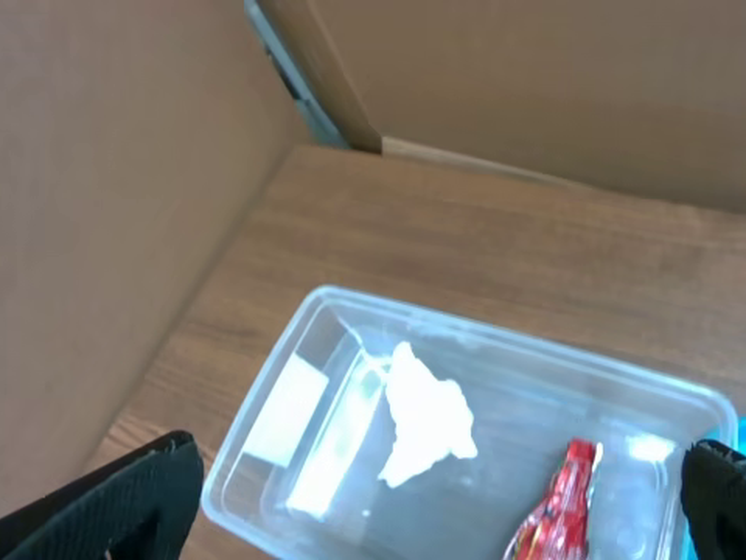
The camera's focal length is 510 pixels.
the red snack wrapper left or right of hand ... Right.
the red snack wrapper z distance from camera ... 35.0cm.
